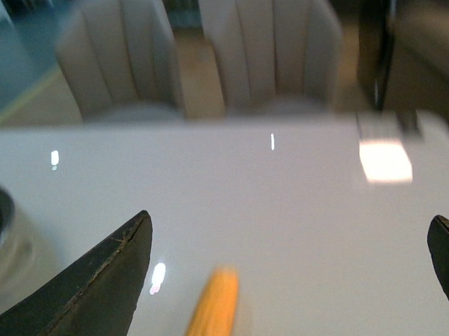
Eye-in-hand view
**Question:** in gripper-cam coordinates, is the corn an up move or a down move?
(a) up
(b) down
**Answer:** b

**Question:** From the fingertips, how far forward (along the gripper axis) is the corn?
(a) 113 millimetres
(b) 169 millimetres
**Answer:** a

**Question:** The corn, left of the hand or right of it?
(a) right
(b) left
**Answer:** b

